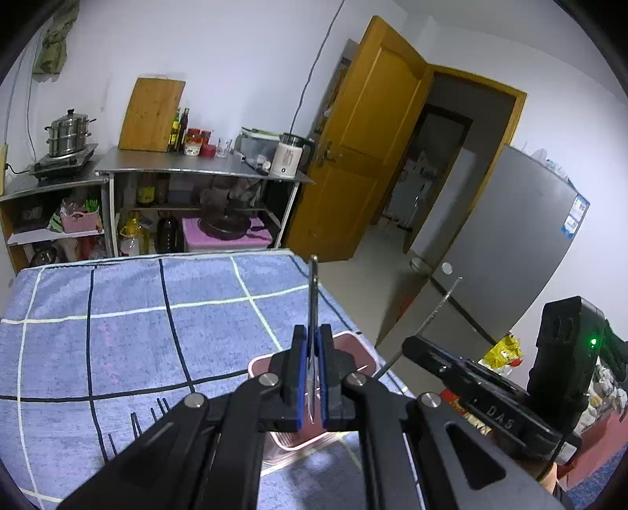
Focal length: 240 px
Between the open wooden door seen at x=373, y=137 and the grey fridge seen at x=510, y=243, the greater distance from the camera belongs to the open wooden door.
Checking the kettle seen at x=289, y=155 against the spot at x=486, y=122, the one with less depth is the kettle seen at x=289, y=155.
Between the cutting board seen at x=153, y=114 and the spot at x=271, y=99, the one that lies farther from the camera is the spot at x=271, y=99.
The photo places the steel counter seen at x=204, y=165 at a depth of 41.2 in.
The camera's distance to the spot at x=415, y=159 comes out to 123.2 in.
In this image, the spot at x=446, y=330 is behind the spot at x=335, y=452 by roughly 29.7 in.
